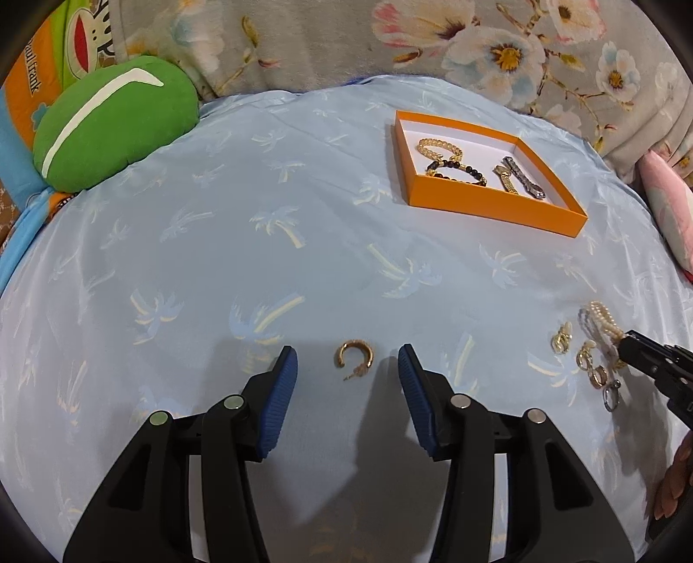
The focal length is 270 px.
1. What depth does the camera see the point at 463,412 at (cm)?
6.9 cm
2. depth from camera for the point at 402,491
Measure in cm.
8.8 cm
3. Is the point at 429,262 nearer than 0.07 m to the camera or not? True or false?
False
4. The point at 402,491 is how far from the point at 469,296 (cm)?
12.2 cm
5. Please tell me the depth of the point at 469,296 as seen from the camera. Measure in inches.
6.2 in
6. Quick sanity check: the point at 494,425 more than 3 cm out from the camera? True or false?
True
